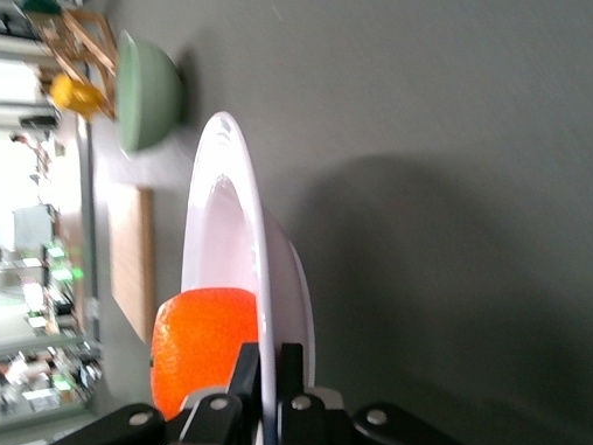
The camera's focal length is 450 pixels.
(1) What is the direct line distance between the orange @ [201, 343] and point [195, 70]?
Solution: 34.3 cm
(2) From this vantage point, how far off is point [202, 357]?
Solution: Looks like 18.5 cm.
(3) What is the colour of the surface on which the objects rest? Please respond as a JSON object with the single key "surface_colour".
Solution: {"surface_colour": "grey"}
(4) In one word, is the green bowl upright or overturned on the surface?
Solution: Upright
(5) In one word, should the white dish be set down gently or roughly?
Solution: Gently
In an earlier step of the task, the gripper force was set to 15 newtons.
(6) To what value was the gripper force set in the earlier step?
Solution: The gripper force was set to 15 newtons.
